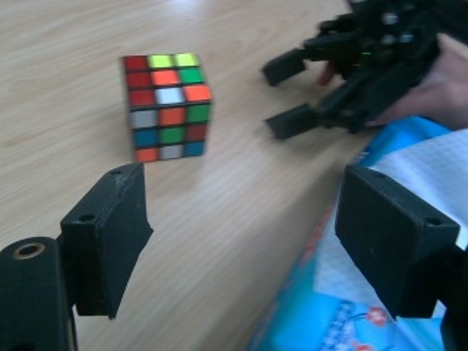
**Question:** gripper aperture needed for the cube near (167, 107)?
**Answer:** 53 mm

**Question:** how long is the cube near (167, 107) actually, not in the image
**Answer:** 76 mm

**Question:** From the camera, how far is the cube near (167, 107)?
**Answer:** 205 mm

